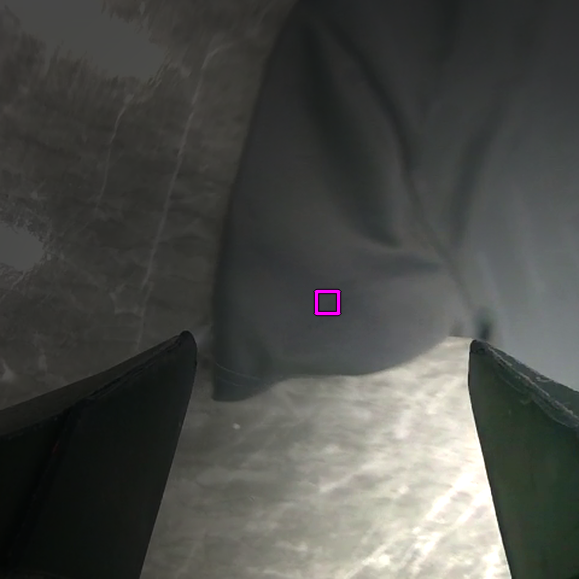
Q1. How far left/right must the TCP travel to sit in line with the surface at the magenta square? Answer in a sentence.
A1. The horizontal offset in the image from the tool tip to the surface at the magenta square is 0.5 cm left.

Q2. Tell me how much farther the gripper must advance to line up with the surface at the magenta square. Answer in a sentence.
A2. Ignoring sideways offset, the surface at the magenta square is ahead of the fingertips along the tool axis by 5.7 cm.

